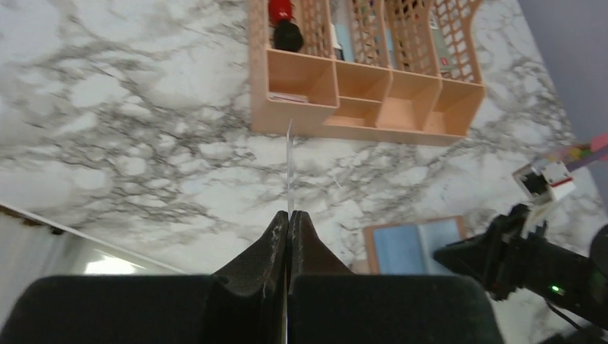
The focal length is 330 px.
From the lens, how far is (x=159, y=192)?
0.365 meters

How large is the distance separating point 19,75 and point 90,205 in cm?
16.0

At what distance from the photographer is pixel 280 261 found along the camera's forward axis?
0.090 m

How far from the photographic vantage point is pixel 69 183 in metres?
0.338

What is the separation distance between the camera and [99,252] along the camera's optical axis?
33.0cm

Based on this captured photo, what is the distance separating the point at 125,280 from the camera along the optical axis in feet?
0.111

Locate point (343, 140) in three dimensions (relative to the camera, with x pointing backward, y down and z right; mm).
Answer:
(-467, -45, 57)

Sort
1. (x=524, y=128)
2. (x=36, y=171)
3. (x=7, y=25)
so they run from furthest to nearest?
(x=524, y=128) > (x=7, y=25) > (x=36, y=171)

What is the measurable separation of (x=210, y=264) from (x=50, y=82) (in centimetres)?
26.3

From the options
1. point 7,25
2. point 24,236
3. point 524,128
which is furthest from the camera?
point 524,128

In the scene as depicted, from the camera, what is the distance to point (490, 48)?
645 mm

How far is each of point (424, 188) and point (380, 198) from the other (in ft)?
0.265

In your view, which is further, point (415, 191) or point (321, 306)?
point (415, 191)

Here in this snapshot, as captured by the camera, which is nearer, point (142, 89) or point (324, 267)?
point (324, 267)

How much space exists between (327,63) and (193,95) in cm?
17.0

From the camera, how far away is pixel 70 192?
1.104ft

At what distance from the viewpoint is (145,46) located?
1.334 ft

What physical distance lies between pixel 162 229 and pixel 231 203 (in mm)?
79

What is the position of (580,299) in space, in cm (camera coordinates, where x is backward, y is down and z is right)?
(-29.8, 12.0, 25.9)

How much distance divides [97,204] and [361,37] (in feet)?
1.381

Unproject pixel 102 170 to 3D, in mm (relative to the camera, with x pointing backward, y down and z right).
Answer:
(-352, -2, -215)

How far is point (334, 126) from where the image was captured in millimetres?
424
